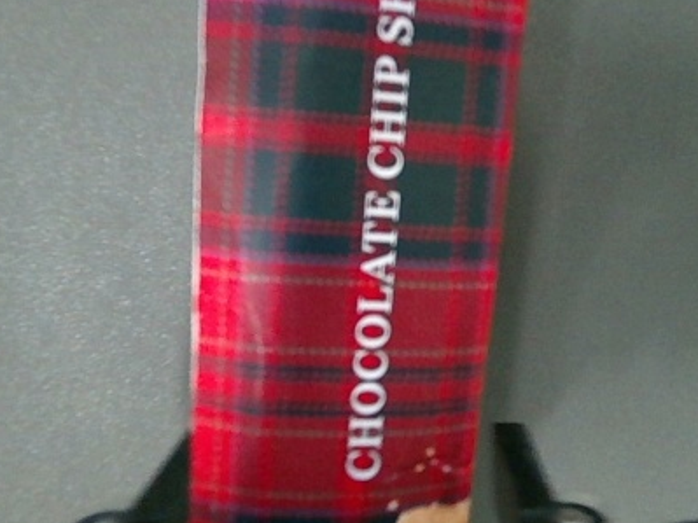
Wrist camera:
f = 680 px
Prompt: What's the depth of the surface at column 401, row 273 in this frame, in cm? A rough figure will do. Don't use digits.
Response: Nine centimetres.

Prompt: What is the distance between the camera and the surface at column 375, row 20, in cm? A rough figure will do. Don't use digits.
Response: Nine centimetres.

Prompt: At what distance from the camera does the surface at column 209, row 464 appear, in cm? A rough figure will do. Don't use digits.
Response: Ten centimetres.

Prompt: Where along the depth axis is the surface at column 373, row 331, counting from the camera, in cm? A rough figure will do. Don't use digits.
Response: Nine centimetres.

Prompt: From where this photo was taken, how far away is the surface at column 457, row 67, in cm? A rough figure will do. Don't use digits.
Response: Nine centimetres.

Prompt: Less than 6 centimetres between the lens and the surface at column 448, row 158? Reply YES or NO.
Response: NO.

